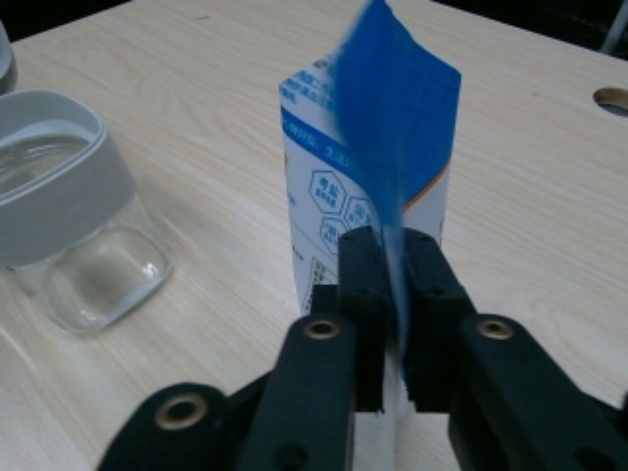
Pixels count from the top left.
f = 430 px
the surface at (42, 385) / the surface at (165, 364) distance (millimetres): 62
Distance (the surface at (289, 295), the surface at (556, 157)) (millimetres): 240
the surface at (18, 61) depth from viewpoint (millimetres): 457
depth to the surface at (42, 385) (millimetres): 229
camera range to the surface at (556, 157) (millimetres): 326
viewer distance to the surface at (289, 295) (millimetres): 257
